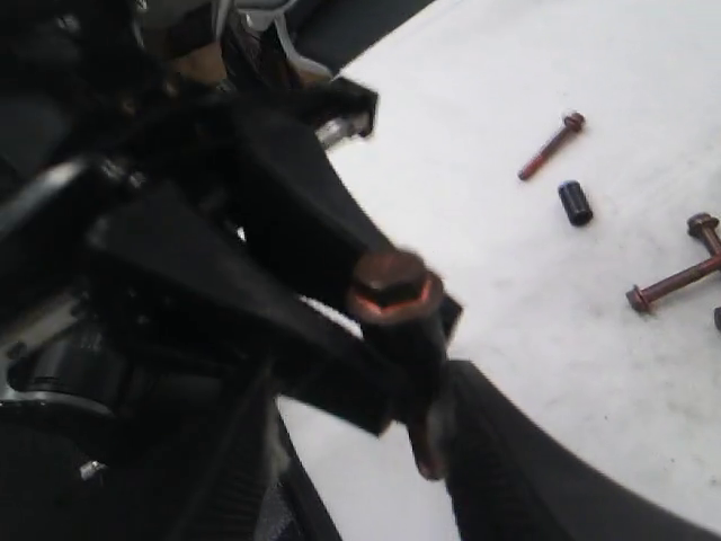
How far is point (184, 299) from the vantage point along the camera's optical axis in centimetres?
11.9

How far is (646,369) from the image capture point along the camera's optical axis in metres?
0.354

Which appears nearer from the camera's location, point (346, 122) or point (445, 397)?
point (445, 397)

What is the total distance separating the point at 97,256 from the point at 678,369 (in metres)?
0.349

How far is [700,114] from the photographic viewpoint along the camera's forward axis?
44.5 cm

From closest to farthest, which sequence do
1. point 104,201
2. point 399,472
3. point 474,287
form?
point 104,201 < point 399,472 < point 474,287

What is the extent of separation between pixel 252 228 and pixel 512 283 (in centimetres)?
30.7

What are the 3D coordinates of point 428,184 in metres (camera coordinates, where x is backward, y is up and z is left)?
(-0.529, 0.059, -0.065)

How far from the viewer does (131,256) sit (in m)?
0.115

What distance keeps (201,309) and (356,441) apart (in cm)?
31.9

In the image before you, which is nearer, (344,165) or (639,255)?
(639,255)

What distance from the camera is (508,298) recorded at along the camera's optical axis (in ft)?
1.386

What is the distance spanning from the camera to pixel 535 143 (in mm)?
500

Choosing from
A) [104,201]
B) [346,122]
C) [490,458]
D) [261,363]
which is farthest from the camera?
[346,122]

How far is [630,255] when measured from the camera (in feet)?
1.319

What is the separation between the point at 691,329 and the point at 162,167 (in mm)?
344

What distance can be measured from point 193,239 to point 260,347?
28mm

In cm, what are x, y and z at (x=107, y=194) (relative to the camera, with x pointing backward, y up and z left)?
(-13.4, 1.2, 6.1)

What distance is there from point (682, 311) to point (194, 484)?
374 mm

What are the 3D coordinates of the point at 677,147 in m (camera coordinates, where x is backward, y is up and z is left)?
(-0.436, 0.078, -0.248)

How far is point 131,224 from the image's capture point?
118mm

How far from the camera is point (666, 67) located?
487 millimetres
